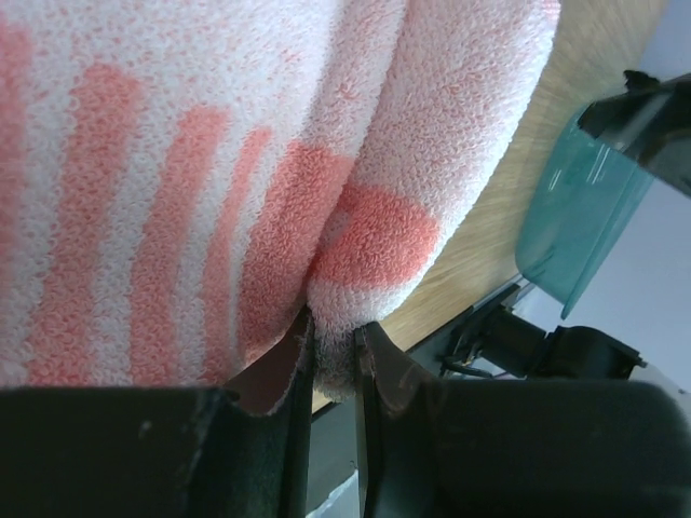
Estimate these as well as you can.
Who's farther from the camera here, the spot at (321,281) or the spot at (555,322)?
the spot at (555,322)
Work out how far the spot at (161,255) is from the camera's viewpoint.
10.7 cm
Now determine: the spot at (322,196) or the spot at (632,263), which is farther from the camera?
the spot at (632,263)
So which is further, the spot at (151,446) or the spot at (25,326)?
the spot at (25,326)
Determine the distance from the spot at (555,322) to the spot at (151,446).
77.3 cm
